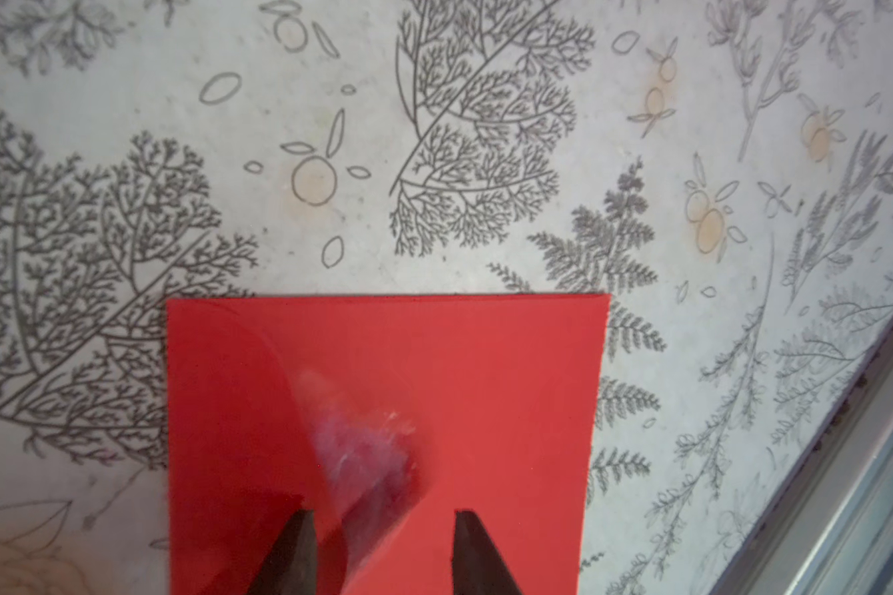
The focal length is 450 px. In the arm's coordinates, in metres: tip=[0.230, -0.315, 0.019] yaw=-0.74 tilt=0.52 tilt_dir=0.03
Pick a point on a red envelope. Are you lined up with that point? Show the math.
Red envelope: pixel (500, 383)
Going straight down, the gripper lands at: (385, 508)
Gap right in the image: about 0.030 m
Gap up in the image: about 0.022 m
Image right, in the arm's axes = (cos(yaw), sin(yaw)) = (cos(-0.74), sin(-0.74)) = (0.738, -0.674)
Image up, in the arm's axes = (-sin(yaw), cos(yaw)) = (0.674, 0.738)
Move = gap right * image right + gap up * image up = 0.030 * (0.738, -0.674) + 0.022 * (0.674, 0.738) = (0.037, -0.004) m
New position = tip + move = (0.230, -0.315) + (0.037, -0.004) = (0.267, -0.319) m
Length of the move = sqrt(0.037^2 + (-0.004)^2) = 0.037 m
Lined up (within 0.02 m)? 0.037 >= 0.02, so no
